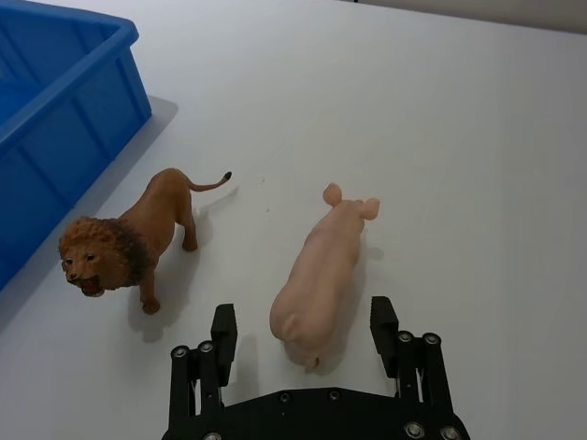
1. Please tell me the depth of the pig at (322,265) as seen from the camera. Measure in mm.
169 mm
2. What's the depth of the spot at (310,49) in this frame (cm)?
35.8 cm
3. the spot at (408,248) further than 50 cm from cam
no
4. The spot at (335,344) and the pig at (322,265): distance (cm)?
4.8 cm
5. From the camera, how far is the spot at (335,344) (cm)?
18.9 cm
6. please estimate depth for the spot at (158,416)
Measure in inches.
6.7 in
